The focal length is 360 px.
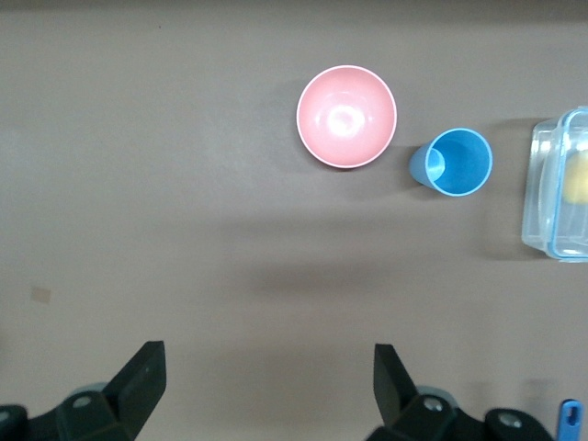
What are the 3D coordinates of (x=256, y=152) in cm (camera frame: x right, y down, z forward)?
(-6.0, -10.6, 53.8)

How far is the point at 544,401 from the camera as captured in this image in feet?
1.946

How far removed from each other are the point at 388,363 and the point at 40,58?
634 mm

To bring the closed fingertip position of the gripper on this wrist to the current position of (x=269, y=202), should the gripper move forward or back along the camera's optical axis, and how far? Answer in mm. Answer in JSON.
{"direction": "forward", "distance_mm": 383}

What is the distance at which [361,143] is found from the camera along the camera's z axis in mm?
518

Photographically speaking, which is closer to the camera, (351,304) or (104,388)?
(104,388)

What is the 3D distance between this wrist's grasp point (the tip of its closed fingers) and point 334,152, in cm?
39.8

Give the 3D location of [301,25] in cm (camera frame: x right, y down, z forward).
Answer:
(0.8, -28.8, 51.7)

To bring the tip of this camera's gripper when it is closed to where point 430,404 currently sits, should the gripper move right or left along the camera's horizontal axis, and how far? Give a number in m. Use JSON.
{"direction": "right", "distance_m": 0.050}

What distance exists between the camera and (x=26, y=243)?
548 mm

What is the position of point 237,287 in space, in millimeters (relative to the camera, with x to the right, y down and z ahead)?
(-93, 103, 562)

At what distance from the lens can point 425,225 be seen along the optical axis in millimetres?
555

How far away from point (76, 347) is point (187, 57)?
489 millimetres

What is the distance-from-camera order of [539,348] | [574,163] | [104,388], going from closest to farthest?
[104,388] → [574,163] → [539,348]

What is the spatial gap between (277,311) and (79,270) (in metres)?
0.318

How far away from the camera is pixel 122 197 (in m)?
0.542

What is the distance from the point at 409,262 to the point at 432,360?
0.172m

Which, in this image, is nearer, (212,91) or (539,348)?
(212,91)

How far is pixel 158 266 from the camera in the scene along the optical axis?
556 mm

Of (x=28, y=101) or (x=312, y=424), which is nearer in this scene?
(x=28, y=101)

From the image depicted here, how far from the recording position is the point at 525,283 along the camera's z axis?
1.867ft

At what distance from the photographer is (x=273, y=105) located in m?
0.530

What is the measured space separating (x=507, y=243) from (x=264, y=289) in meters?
0.394

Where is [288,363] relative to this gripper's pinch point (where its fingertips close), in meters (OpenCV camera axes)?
(-0.001, 0.171, 0.414)

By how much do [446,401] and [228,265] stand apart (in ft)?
1.564

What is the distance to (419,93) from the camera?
53.0 cm

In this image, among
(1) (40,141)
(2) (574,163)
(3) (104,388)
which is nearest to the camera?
(3) (104,388)
